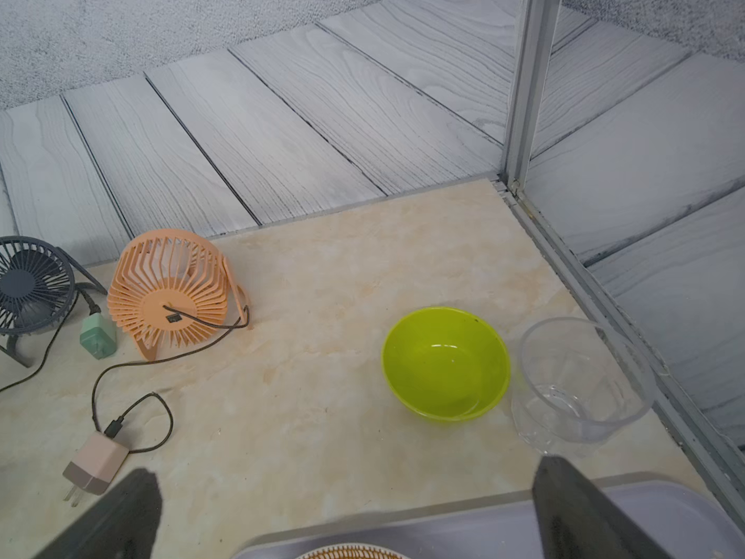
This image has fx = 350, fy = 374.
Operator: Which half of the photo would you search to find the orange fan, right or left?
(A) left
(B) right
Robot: A
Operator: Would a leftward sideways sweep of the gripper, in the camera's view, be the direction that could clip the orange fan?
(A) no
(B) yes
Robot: B
